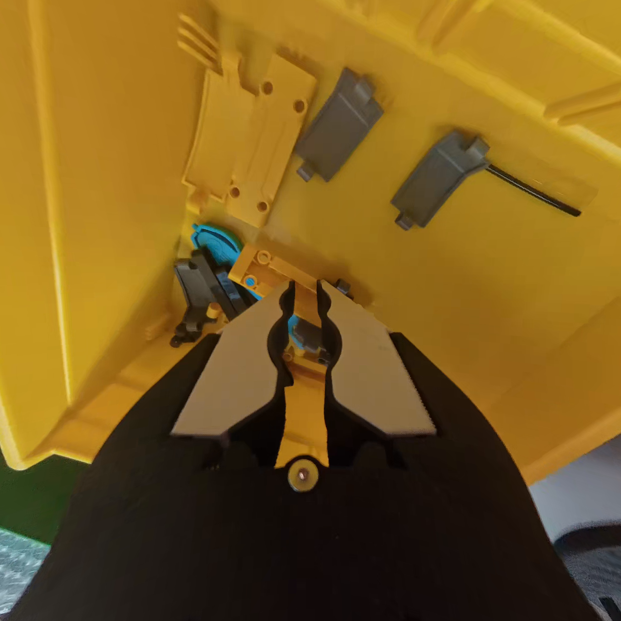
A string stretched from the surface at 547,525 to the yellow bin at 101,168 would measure 0.493 m.
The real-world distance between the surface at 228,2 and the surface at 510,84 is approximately 0.102 m.
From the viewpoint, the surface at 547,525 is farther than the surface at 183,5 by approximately 0.196 m.
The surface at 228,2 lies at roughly 0.095 m from the camera.
